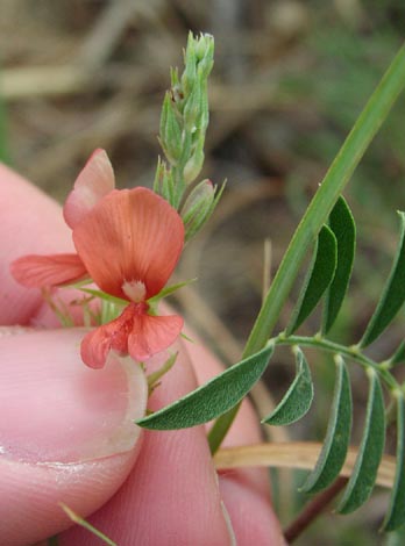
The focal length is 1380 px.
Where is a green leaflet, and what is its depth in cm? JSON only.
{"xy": [367, 451], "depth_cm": 12.6}
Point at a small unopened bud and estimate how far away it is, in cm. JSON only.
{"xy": [170, 131], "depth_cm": 12.0}
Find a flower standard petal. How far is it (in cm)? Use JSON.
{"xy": [130, 241], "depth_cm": 12.3}
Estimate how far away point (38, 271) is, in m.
0.13
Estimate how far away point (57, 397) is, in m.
0.14
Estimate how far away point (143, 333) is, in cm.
12.1
